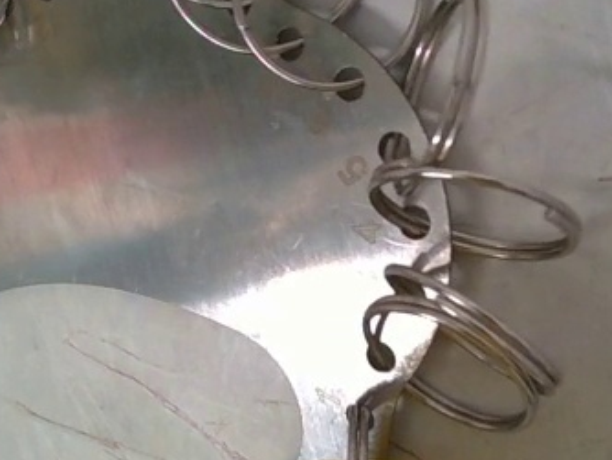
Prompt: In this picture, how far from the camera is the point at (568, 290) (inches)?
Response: ~3.2 in

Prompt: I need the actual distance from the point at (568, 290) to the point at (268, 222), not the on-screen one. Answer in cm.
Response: ~4.1 cm

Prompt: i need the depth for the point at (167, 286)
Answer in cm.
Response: ~11.3 cm

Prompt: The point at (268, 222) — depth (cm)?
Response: ~10.0 cm

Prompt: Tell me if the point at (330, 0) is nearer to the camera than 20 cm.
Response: yep

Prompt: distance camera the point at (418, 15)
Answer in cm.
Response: ~8.5 cm

